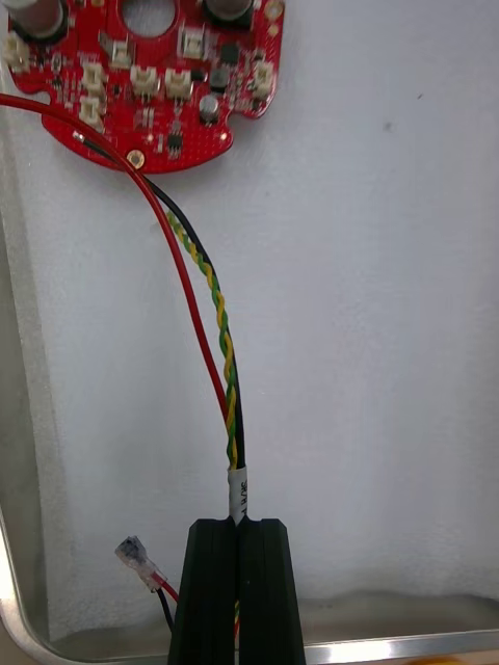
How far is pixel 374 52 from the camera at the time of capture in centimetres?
14.7

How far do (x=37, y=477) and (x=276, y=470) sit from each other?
0.344 feet

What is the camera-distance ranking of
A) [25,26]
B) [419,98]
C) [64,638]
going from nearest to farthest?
[25,26] < [419,98] < [64,638]

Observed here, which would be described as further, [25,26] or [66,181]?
[66,181]

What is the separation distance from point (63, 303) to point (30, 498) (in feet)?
0.28

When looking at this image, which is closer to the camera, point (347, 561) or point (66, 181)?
point (66, 181)

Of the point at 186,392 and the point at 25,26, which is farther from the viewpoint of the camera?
the point at 186,392

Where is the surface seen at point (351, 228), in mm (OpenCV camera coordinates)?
(44, -41, 161)

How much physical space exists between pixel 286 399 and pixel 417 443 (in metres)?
0.06

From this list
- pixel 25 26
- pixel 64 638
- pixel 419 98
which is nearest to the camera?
pixel 25 26

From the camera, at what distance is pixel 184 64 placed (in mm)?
137

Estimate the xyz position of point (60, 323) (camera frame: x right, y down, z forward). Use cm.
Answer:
(-7.4, -0.3, 16.8)

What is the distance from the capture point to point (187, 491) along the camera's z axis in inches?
7.27

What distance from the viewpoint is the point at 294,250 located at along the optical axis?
0.16m

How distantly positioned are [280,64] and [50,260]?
0.373ft

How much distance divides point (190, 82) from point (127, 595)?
0.718 feet

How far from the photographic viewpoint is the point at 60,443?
0.586ft

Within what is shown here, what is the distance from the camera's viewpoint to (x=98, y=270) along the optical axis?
163 millimetres

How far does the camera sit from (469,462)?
187mm

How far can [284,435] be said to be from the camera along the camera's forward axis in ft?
0.59

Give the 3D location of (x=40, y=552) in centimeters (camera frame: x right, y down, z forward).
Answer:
(-8.7, 9.6, 17.7)

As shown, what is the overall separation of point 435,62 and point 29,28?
0.458 feet

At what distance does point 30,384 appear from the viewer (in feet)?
0.57
